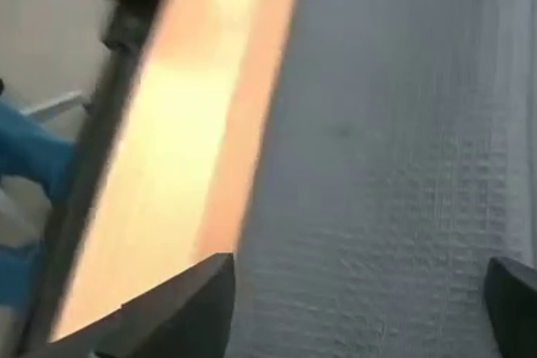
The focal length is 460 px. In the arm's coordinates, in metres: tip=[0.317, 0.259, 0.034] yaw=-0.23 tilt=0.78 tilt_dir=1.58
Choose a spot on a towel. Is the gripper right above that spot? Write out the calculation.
Towel: at (405, 191)
Going straight down, the gripper lands at: (370, 275)
Error right in the image ≈ 0.010 m
Error up in the image ≈ 0.023 m
Image right, in the arm's axes = (cos(yaw), sin(yaw)) = (cos(-0.23), sin(-0.23)) = (0.974, -0.228)
Image up, in the arm's axes = (-sin(yaw), cos(yaw)) = (0.228, 0.974)
Move = error right · image right + error up · image up = 0.010 · (0.974, -0.228) + 0.023 · (0.228, 0.974) = (0.015, 0.020) m
Target = tip + move = (0.317, 0.259) + (0.015, 0.020) = (0.332, 0.279) m
Distance to move = √(0.015² + 0.020²) = 0.025 m
Lined up (within 0.02 m)? 0.025 ≥ 0.02, so no
